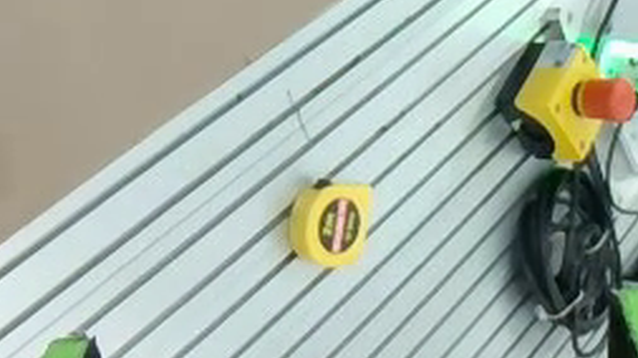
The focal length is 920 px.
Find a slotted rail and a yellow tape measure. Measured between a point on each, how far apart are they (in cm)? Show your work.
Slotted rail: at (369, 114), depth ≈ 68.2 cm
Yellow tape measure: at (336, 223), depth ≈ 63.7 cm
Offset across the image ≈ 7.8 cm
Depth offset = 68.2 − 63.7 = 4.5 cm
Straight-line distance = √(offset across the image² + depth offset²) = √(7.8² + 4.5²) = 9.0 cm
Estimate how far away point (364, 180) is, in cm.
68.3
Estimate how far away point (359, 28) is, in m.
0.668
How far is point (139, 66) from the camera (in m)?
0.387
